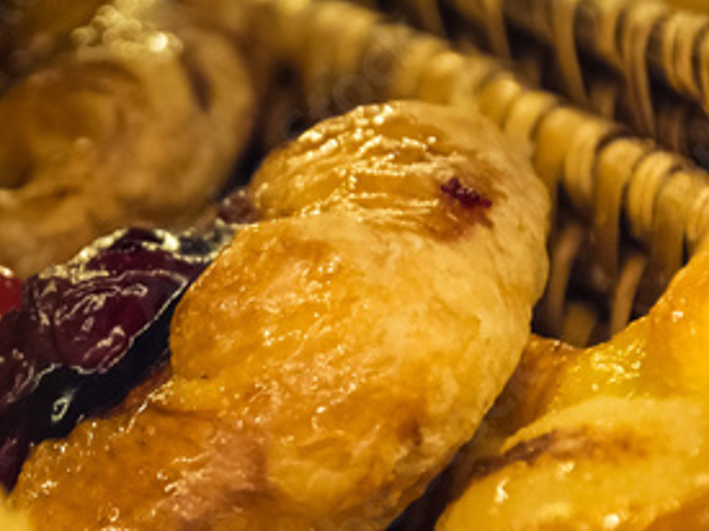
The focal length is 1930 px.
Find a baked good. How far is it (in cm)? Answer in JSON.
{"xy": [241, 377], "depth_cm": 28.2}
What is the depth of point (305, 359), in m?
0.280
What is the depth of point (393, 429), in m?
0.278
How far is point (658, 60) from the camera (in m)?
0.343
